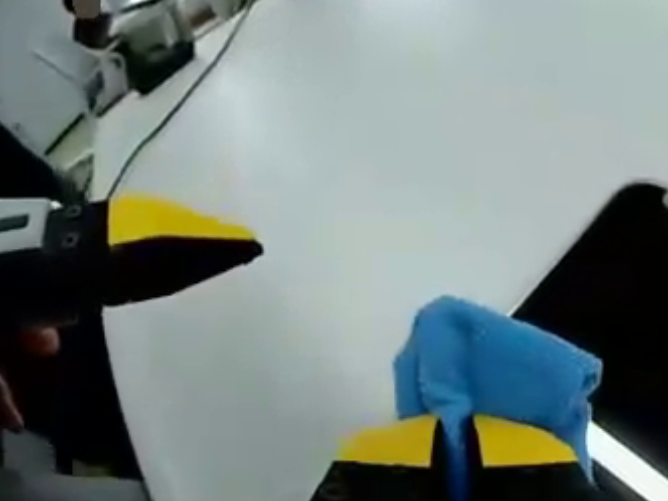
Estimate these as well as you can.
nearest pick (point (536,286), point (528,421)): Point (528,421)
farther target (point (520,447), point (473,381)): Point (473,381)
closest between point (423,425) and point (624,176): Point (423,425)
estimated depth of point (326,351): 18 cm
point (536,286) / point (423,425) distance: 8 cm
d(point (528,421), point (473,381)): 2 cm
